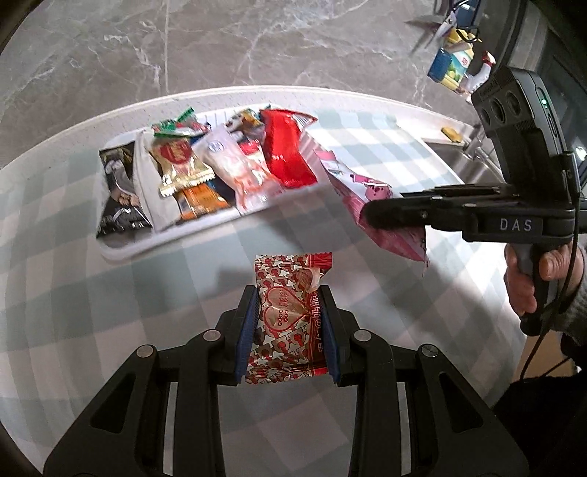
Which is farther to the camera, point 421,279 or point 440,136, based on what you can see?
point 440,136

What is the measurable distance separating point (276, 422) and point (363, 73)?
0.635 m

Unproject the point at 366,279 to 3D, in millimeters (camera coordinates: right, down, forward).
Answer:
(91, 50, 246)

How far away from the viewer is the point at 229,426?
133 mm

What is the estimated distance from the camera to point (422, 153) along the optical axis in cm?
48.4

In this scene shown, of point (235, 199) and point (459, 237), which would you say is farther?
point (459, 237)

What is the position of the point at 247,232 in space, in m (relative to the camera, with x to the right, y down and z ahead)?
(-0.043, -0.003, 0.246)

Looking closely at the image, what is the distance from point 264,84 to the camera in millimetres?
360

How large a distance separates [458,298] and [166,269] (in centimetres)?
36.9

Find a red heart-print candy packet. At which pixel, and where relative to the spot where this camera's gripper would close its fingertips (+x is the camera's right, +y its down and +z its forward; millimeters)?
(290, 312), offset (2, 4, -21)

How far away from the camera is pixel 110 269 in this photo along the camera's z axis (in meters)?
0.181

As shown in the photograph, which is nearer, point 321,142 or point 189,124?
point 189,124

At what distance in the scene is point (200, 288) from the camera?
0.663 feet

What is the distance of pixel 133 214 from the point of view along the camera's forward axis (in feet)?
0.606

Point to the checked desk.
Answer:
(91, 294)

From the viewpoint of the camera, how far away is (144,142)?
23.6 centimetres

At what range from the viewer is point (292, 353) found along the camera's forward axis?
3.92 inches

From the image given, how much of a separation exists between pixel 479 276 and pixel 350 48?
510mm

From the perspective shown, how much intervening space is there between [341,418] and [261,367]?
4.69 inches
